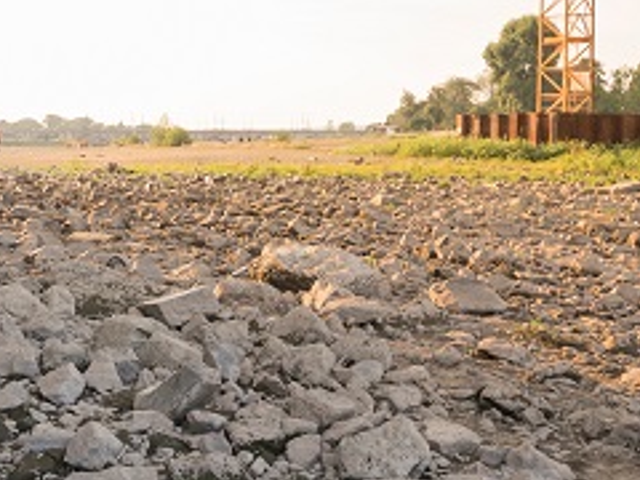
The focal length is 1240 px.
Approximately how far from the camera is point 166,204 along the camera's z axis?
43.3 feet

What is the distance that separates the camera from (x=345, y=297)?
607cm

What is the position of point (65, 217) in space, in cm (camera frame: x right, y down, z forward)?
(-230, -19, 1070)

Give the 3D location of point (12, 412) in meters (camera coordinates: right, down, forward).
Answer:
(-1.03, 0.57, 3.96)

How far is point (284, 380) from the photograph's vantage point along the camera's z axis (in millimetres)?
4531

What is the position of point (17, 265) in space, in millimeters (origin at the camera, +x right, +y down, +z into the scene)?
(-1764, 148, 6906)

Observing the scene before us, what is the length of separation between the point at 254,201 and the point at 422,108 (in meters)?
70.7

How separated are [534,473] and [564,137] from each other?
3009 cm

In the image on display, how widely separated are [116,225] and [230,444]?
6.87 metres

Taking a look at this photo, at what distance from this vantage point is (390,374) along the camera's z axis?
192 inches

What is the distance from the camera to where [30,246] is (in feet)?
25.3

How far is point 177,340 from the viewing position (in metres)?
4.63

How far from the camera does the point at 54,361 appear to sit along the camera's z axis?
4435 millimetres

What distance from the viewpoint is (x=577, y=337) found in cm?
612

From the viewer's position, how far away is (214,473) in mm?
3481
